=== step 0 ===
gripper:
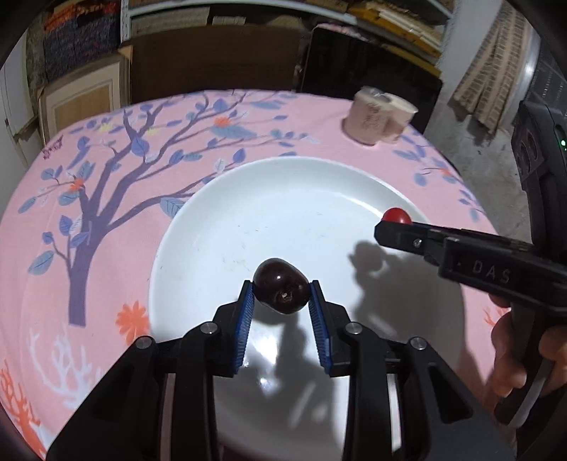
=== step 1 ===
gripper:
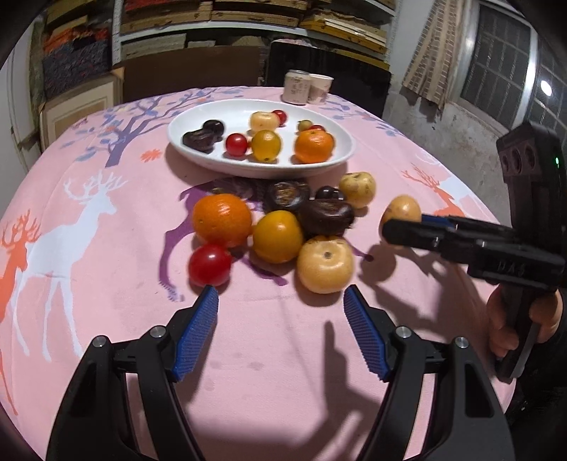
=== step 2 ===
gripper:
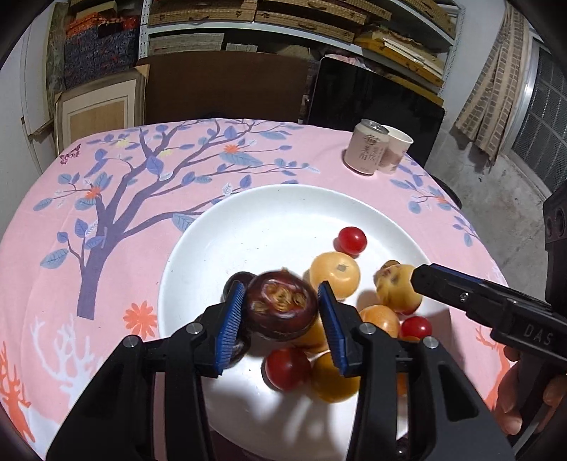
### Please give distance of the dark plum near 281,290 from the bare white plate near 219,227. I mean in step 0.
Roughly 8.5 centimeters

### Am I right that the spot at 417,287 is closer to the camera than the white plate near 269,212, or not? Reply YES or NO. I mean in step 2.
YES

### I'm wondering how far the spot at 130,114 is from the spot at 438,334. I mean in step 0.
Roughly 53.1 centimeters

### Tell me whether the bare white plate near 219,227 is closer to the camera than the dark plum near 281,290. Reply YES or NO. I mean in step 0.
NO

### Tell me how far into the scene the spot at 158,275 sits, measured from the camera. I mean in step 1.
Roughly 14.0 centimeters

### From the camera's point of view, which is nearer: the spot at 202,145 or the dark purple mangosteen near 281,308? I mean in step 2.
The dark purple mangosteen near 281,308

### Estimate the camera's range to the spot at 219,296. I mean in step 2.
Roughly 16.2 centimeters

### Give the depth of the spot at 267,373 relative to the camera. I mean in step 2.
Roughly 11.7 centimeters

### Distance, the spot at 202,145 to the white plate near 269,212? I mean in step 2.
Roughly 20.1 centimeters

